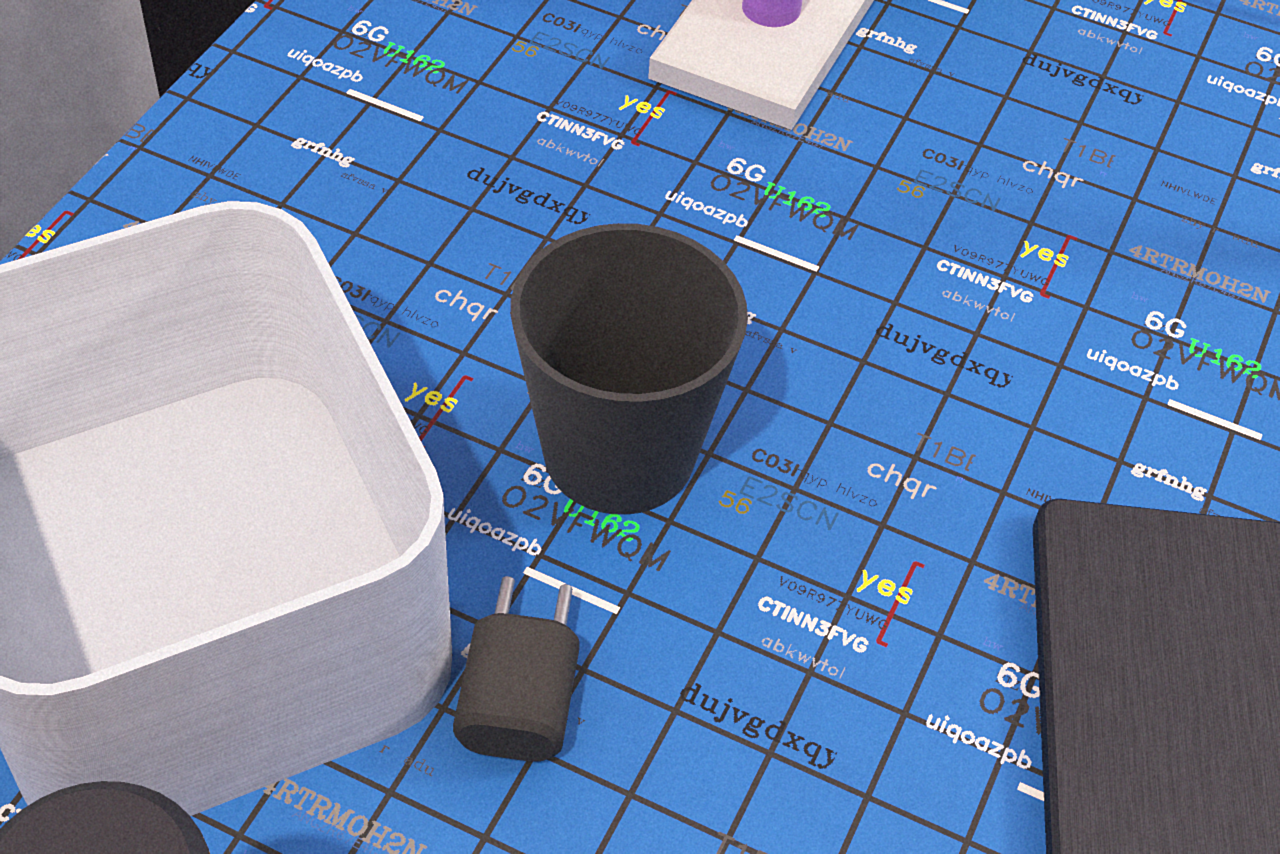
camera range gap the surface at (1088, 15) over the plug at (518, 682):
24.8 centimeters.
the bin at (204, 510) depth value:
62.2 centimeters.
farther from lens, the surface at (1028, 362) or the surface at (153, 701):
The surface at (1028, 362).
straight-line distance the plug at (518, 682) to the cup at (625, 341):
13.9 centimeters.
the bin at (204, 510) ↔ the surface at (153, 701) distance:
13.0 centimeters.
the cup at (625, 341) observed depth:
64.4 centimeters.
